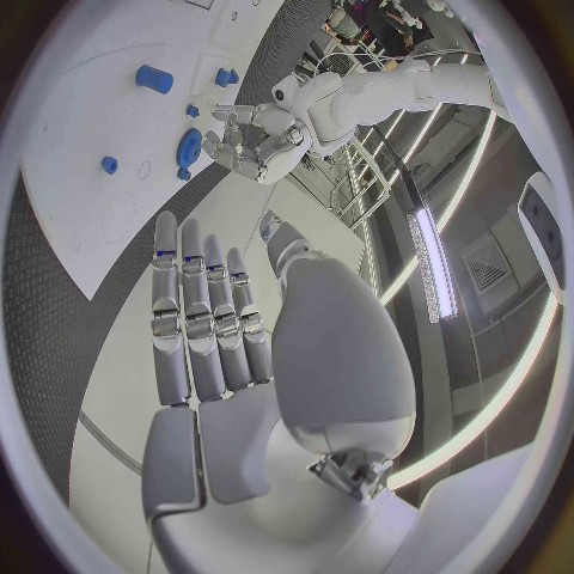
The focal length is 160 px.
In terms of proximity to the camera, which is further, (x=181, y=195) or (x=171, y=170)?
(x=181, y=195)

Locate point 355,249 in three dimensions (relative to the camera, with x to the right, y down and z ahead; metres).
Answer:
(0.667, -0.266, 1.339)

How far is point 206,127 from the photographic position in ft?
0.761

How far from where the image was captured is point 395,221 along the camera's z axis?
2174 mm

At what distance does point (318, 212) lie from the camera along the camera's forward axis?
4.136 ft

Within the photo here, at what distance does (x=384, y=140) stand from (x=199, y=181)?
76.8 cm

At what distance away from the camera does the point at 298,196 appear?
128.0 cm

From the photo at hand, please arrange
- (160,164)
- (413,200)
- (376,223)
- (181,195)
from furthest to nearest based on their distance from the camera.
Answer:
(376,223) > (413,200) > (181,195) > (160,164)

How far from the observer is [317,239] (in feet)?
4.176

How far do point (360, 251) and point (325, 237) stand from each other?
0.364m

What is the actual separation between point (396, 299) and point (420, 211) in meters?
1.768

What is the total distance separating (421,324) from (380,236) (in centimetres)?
142.0

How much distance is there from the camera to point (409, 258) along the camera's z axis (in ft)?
5.787

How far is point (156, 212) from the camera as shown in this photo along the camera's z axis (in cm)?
23.5

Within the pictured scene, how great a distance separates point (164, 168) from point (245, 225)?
1.173 meters

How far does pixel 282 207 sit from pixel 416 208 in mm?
1022

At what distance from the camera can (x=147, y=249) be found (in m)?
0.262

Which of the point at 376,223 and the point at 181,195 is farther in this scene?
the point at 376,223

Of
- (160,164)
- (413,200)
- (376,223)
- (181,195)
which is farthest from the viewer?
(376,223)

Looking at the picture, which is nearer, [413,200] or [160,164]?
[160,164]

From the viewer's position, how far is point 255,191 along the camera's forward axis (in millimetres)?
1288

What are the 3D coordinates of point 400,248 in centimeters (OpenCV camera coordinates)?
(174.4, -45.0, 196.2)

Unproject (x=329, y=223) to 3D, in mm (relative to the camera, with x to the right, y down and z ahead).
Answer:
(402, -424, 1272)
